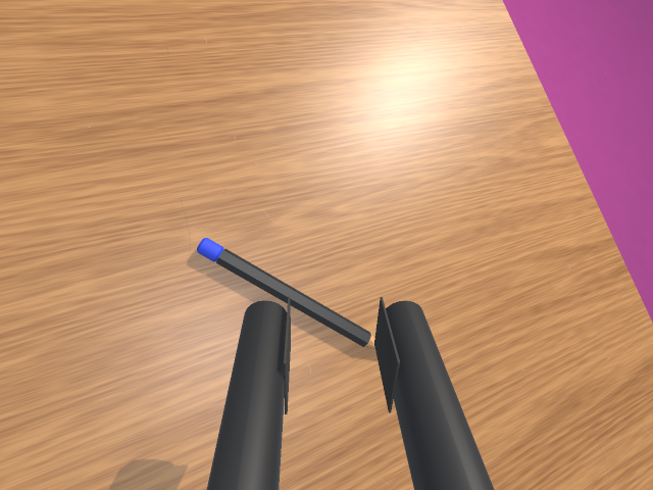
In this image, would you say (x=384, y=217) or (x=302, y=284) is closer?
(x=302, y=284)

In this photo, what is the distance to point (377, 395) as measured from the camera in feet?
0.543

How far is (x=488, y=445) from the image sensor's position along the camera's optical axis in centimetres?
17.5

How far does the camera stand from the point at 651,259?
3.728 feet

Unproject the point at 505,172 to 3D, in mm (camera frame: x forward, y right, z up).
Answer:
(221, 102, 42)

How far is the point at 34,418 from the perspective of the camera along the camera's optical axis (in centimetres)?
12.9

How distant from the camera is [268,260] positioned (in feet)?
0.545

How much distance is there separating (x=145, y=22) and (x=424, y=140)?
147 mm

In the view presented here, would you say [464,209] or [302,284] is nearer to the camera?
[302,284]

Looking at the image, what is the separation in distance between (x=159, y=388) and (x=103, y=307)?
0.036 m

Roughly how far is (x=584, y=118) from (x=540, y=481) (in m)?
1.346

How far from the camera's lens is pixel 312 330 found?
164mm

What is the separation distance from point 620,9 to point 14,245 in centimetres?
197.2

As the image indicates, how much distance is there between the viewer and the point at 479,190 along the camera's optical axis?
8.34 inches

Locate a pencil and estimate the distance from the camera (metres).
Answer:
[285,291], 0.158 metres

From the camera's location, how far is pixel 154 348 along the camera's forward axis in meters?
0.145

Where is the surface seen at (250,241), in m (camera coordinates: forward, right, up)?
(0.166, -0.033, 0.002)

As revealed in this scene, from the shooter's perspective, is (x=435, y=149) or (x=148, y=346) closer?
(x=148, y=346)
